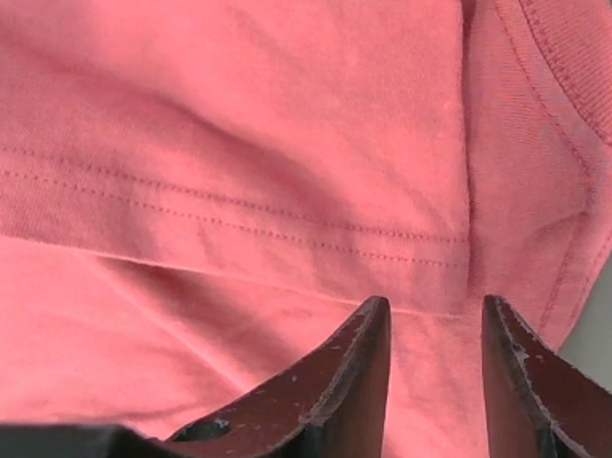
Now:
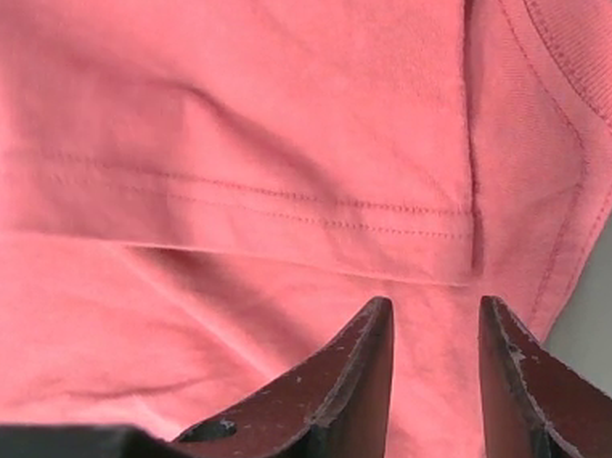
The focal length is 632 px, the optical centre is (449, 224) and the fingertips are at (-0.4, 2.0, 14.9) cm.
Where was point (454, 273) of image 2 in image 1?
[449, 304]
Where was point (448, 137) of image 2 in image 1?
[446, 162]
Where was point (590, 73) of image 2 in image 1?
[596, 97]
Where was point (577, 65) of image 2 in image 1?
[583, 88]
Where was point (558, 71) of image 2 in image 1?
[562, 95]
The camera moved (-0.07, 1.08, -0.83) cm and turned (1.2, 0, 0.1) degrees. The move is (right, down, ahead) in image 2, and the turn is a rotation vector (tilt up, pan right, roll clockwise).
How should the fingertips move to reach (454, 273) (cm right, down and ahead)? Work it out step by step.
Match in image 1: (449, 304)
Lens distortion: small
Corrected for the turn = (449, 304) rotated by (-1.2, 0, -0.1) degrees = (449, 317)
Parallax in y = 317 - 273 = 44 px
Pixels from centre = 317 - 224 = 93 px
Depth = (focal length * move down - pixels from centre * move ahead) / parallax = (632 * 1.08 - 93 * (-0.83)) / 44 = (682.56 - (-77.19)) / 44 = 759.75 / 44 = 17.3 cm
Right of the camera = (x - centre x) * depth / focal length = (454 - 449) * 17.3 / 632 = 0.1 cm
Down from the camera = (y - centre y) * depth / focal length = (273 - 224) * 17.3 / 632 = 1.3 cm
Offset = (right, down, depth) - fingertips = (0.1, 1.3, 17.3) - (-0.4, 2.0, 14.9) = (0.5, -0.7, 2.4) cm
Would the fingertips close on that exact spot? no
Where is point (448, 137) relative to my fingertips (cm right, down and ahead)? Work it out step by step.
Match in image 1: (446, 162)
Lens distortion: small
Corrected for the turn = (446, 162) rotated by (-1.2, 0, -0.1) degrees = (446, 175)
Parallax in y = 175 - 137 = 38 px
Pixels from centre = 175 - 224 = -49 px
Depth = (focal length * move down - pixels from centre * move ahead) / parallax = (632 * 1.08 - (-49) * (-0.83)) / 38 = (682.56 - 40.67) / 38 = 641.89 / 38 = 16.9 cm
Right of the camera = (x - centre x) * depth / focal length = (448 - 449) * 16.9 / 632 = 0.0 cm
Down from the camera = (y - centre y) * depth / focal length = (137 - 224) * 16.9 / 632 = -2.3 cm
Offset = (right, down, depth) - fingertips = (0.0, -2.3, 16.9) - (-0.4, 2.0, 14.9) = (0.4, -4.3, 2.0) cm
Would the fingertips close on that exact spot? no
